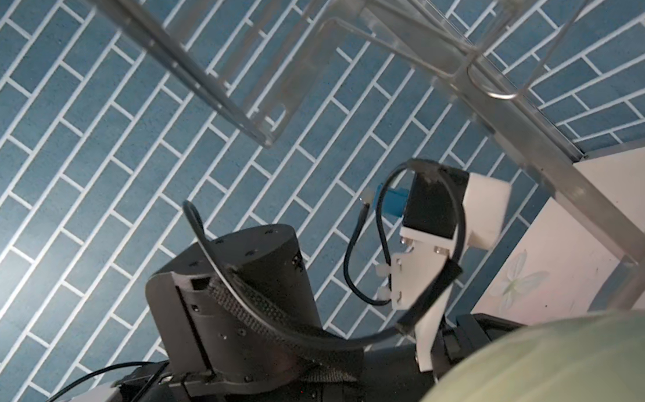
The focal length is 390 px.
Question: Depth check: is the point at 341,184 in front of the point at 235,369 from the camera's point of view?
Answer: no

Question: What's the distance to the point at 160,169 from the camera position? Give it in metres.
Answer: 0.653 m

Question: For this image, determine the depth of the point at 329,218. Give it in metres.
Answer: 0.658 m

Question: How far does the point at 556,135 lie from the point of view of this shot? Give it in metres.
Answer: 0.653 m

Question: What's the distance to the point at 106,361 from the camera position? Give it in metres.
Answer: 0.629 m

